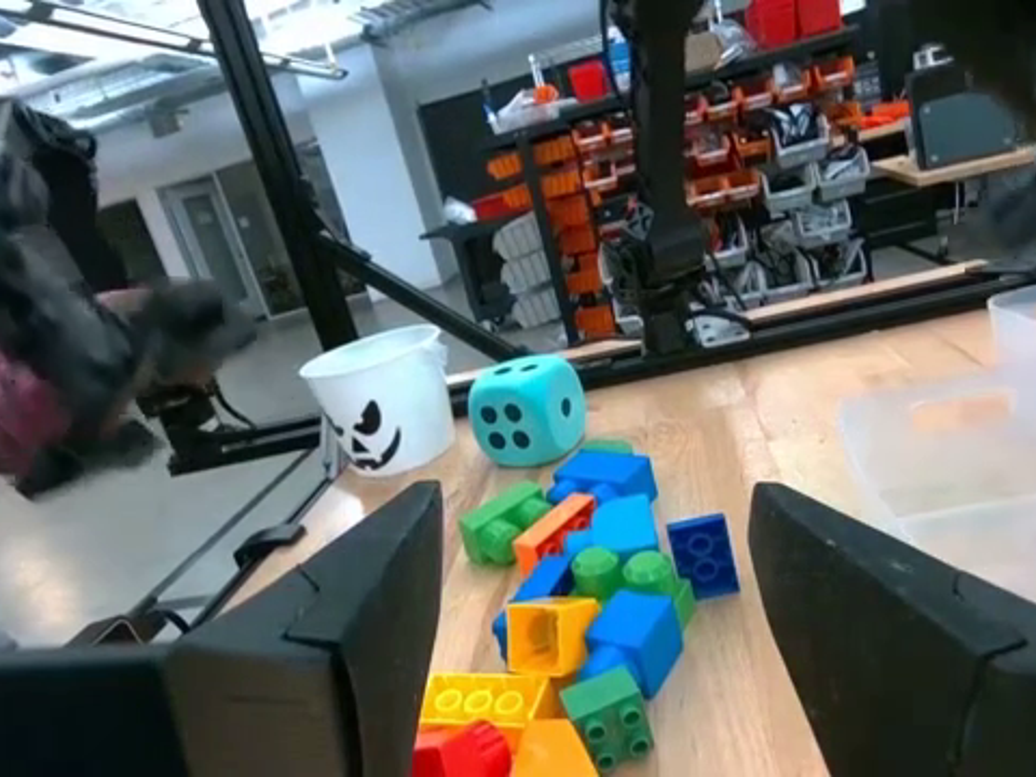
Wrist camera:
Weighing the orange block at [568, 516] against the green block at [603, 702] for camera distance, the nearer is the green block.
The width of the die at [525, 406] is 10.7 centimeters.
